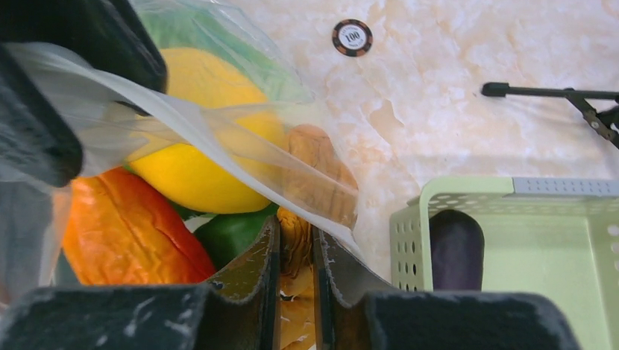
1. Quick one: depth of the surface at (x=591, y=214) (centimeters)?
28.9 cm
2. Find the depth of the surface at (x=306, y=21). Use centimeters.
31.2 cm
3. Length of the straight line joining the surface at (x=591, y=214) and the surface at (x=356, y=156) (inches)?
8.7 in
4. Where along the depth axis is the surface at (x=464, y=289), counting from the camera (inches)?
8.9 in
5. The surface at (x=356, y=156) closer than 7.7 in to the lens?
No
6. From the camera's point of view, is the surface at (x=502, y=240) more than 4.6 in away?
Yes
